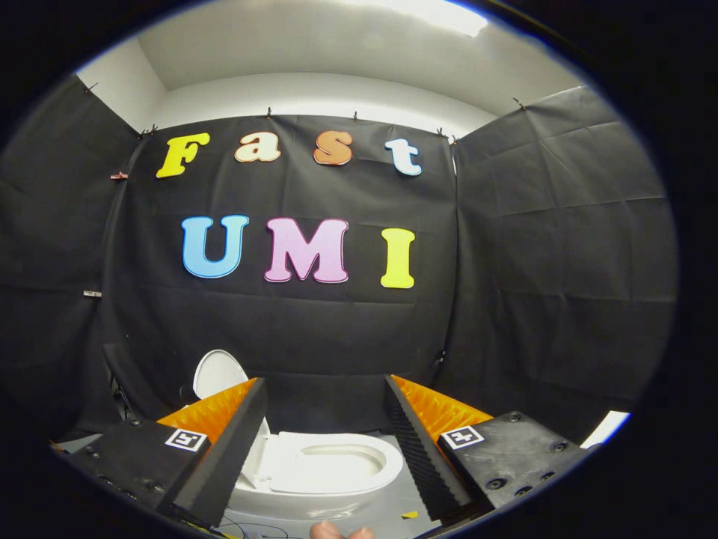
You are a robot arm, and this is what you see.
Relative to the camera, the spot at (194, 123) sits at a depth of 95.4 cm.
Seen from the camera, the spot at (336, 276) lies at a depth of 102.3 cm.
The picture puts the spot at (357, 295) at a depth of 103.5 cm.
The picture puts the spot at (455, 377) at a depth of 106.2 cm.
Of the pair the spot at (432, 307) and the spot at (327, 409), the one farther out is the spot at (432, 307).
The direct distance between the spot at (455, 377) and the spot at (336, 276) works out to 83.1 cm.
The distance from the camera to the spot at (286, 263) is 97.4 cm.
The direct distance between the spot at (432, 307) and the spot at (327, 409) works out to 73.5 cm.
